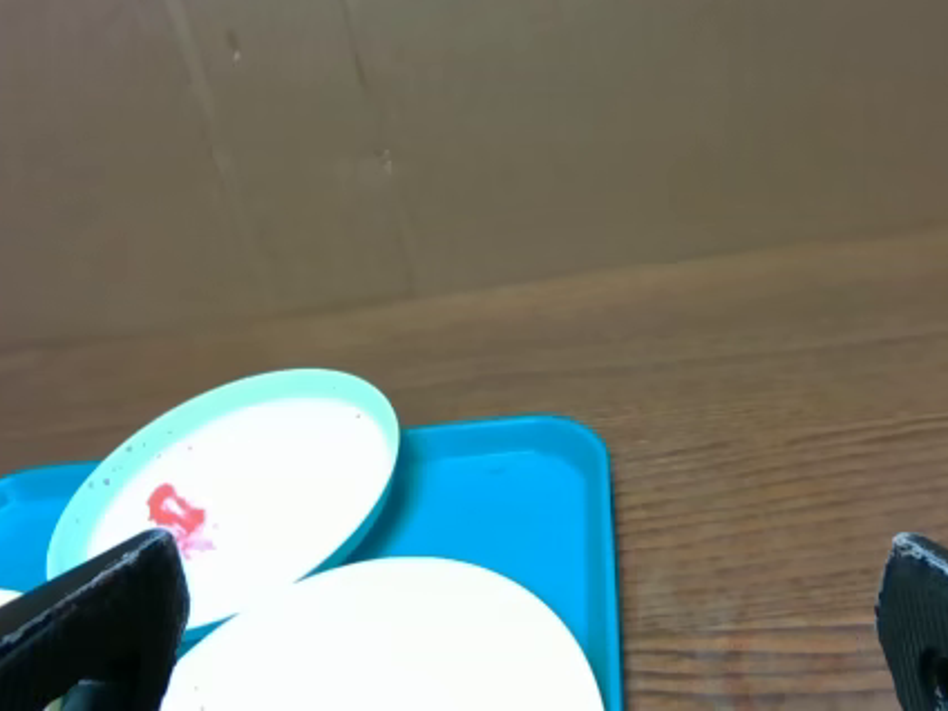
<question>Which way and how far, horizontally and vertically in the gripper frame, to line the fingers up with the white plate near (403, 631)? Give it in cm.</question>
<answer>5.4 centimetres left and 18.3 centimetres down</answer>
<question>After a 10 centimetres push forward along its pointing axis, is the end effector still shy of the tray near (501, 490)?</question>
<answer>yes</answer>
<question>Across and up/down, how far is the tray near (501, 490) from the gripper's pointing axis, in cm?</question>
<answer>1.5 centimetres left and 17.8 centimetres down</answer>
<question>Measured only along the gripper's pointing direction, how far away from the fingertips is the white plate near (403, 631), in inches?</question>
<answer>~5.9 inches</answer>
